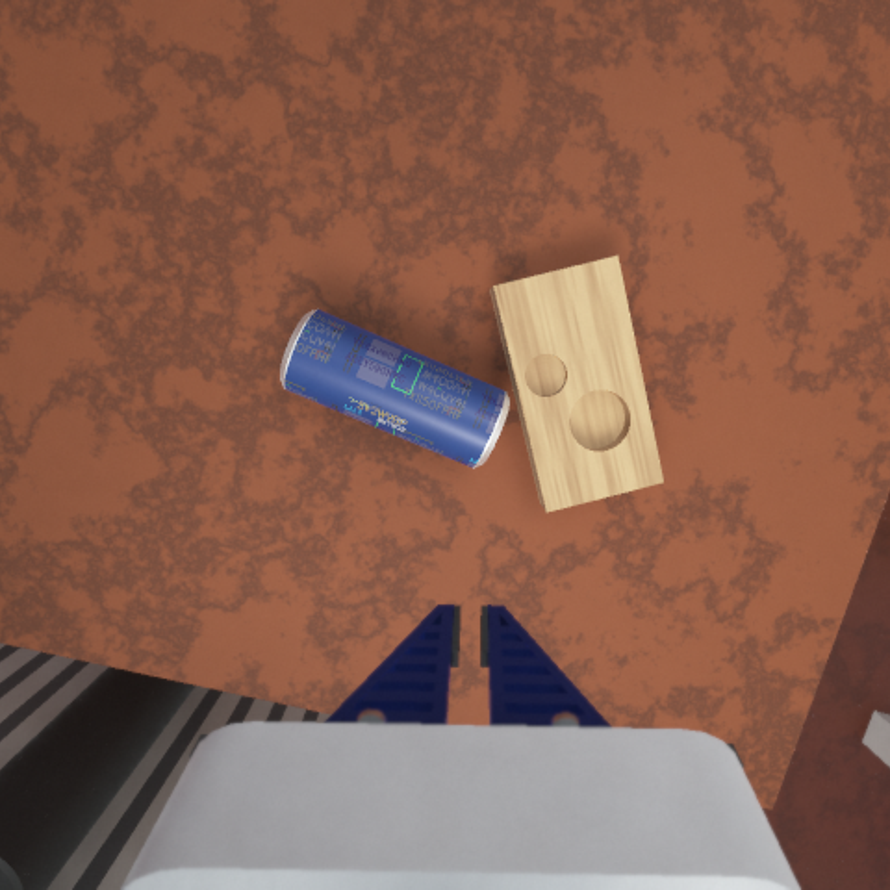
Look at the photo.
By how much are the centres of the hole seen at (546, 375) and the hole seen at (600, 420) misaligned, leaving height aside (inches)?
1.8

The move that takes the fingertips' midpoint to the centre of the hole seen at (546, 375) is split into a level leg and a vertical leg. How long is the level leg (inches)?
3.2

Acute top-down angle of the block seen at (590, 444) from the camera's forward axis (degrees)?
10

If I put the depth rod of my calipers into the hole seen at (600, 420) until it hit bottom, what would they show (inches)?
0.5

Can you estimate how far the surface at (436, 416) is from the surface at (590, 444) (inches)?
4.4

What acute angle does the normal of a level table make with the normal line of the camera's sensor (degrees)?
8

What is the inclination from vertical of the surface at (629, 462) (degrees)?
90

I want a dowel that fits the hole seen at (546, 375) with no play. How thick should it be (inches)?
1.1

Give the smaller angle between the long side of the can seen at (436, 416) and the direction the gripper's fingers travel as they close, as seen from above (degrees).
22

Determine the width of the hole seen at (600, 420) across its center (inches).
1.6

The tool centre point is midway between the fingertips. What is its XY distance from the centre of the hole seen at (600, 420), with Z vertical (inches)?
3.9

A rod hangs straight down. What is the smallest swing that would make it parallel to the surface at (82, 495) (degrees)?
90

